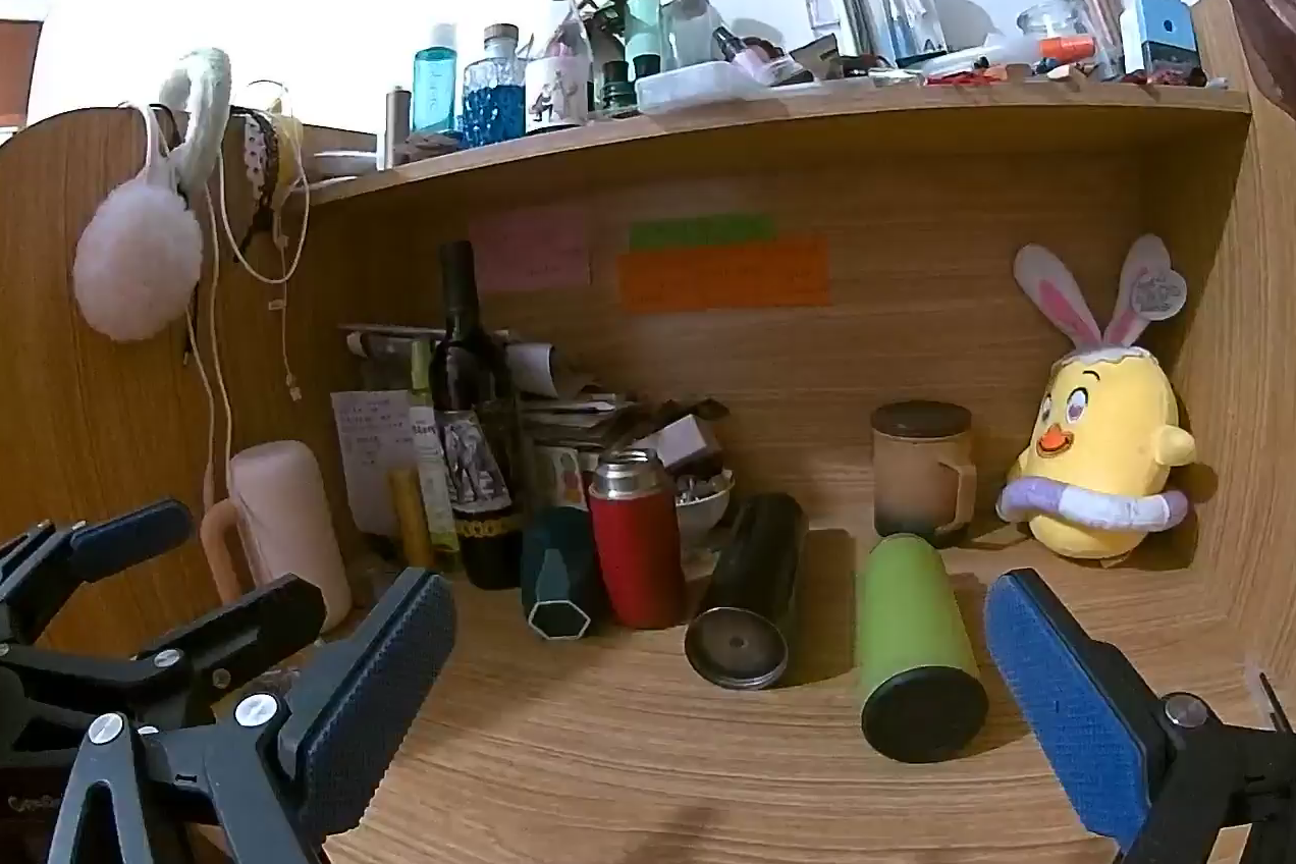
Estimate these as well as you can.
- Would a 30 millimetres slot accommodate the red flask widthwise?
= No
- What distance is there between the green cup at pixel (x=924, y=704) and the red flask at pixel (x=630, y=497), in mm?
= 233
- Given the red flask and the green cup, return the one farther from the camera.
= red flask
